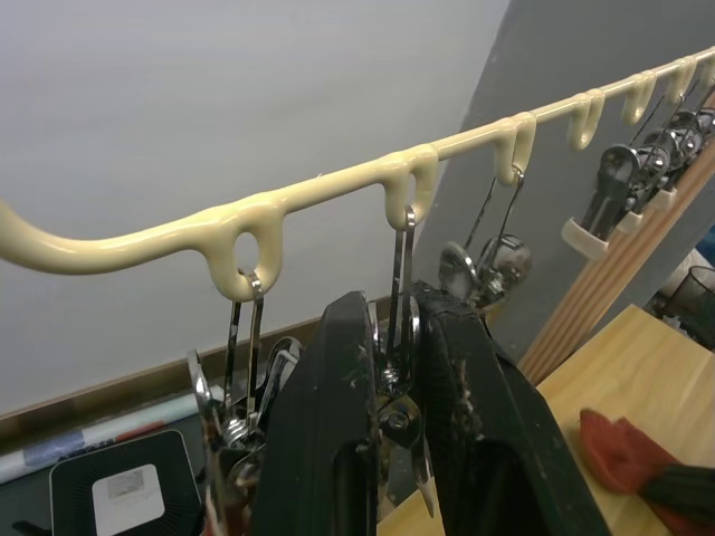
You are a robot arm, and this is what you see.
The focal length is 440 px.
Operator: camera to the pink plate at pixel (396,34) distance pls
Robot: No pink plate in view, so I can't say.
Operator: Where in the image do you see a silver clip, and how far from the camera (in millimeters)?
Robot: (401,370), 87 mm
